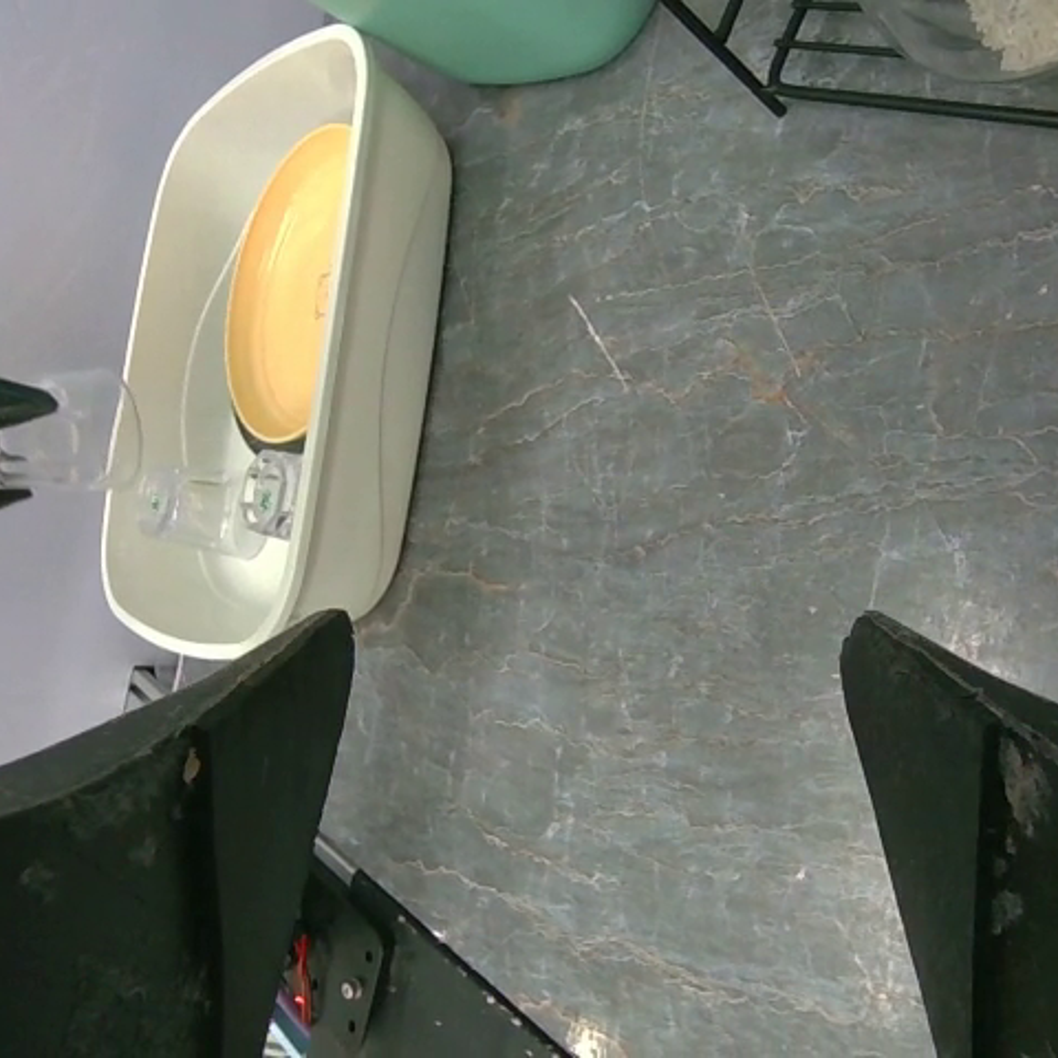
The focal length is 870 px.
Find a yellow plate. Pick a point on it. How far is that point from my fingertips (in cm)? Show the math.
Where the fingertips would meet: at (593, 636), depth ≈ 14.9 cm
Yellow plate: at (274, 331), depth ≈ 58.7 cm
Ahead = object depth - fingertip depth = 58.7 - 14.9 = 43.8 cm
Right of the fingertips ≈ -22.5 cm
Down from the fingertips ≈ -15.4 cm
Straight-line distance = sqrt(ahead^2 + right^2 + down^2) = sqrt(43.8^2 + (-22.5)^2 + (-15.4)^2) = 51.6 cm
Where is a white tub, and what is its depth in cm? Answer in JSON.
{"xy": [201, 605], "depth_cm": 58.5}
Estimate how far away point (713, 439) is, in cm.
36.4
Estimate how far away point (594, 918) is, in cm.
37.4
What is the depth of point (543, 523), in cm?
42.5
